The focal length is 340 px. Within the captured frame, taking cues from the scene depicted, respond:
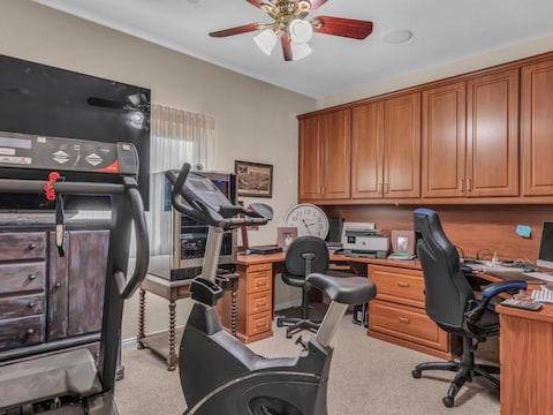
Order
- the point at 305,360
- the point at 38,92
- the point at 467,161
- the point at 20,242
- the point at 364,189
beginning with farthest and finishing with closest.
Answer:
the point at 364,189
the point at 467,161
the point at 38,92
the point at 20,242
the point at 305,360

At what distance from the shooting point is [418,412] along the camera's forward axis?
6.91 feet

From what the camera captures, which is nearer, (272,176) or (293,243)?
(293,243)

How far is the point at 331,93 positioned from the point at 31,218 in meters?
3.80

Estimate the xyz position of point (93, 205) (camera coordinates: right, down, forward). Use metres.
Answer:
(-1.44, -0.01, 2.82)

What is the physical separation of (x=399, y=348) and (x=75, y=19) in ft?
12.9

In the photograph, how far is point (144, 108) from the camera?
319cm

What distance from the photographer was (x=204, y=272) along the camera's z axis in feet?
5.70

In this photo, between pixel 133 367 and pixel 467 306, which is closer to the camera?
pixel 467 306

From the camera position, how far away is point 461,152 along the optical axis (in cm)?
321

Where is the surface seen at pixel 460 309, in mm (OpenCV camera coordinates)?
(1232, 682, 2226)

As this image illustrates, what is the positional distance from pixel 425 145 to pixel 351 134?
0.93m

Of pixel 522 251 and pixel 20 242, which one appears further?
pixel 522 251

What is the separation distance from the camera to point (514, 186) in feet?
9.43

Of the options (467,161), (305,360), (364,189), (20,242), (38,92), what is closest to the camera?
(305,360)

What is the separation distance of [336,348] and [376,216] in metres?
1.77

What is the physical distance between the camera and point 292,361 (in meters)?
1.40

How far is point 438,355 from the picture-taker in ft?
9.42

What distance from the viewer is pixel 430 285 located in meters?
2.43

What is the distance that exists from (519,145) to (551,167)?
0.31 meters

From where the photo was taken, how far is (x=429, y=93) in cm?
344

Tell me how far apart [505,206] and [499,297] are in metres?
0.87

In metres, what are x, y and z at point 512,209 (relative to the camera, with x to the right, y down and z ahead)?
(2.28, 0.02, 3.18)
